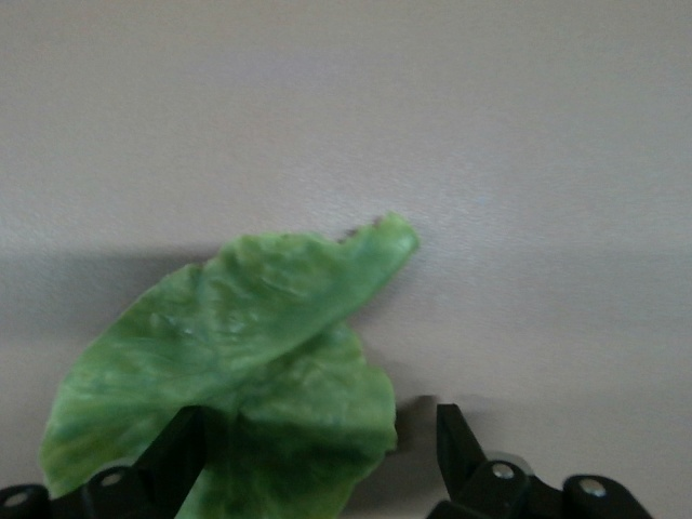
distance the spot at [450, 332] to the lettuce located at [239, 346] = 76 mm
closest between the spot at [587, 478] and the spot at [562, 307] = the spot at [587, 478]
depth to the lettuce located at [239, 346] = 139 mm
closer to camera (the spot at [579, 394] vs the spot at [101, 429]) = the spot at [101, 429]
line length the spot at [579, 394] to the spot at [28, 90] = 230 mm
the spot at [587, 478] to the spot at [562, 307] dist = 73 mm
